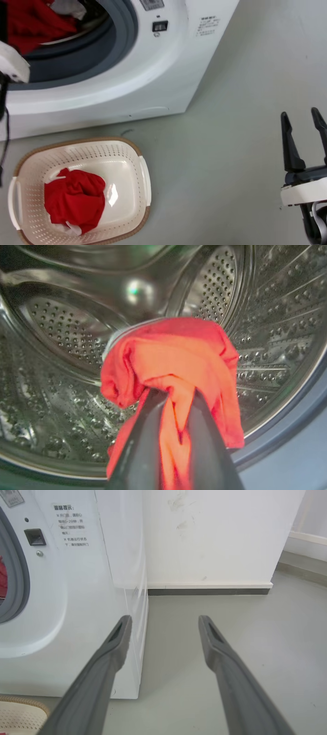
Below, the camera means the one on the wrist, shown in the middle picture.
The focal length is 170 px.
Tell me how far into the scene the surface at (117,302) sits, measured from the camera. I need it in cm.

38.4

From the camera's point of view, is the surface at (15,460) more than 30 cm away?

No

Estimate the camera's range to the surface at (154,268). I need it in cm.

34.8

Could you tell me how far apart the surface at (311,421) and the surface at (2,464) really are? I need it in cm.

28.6

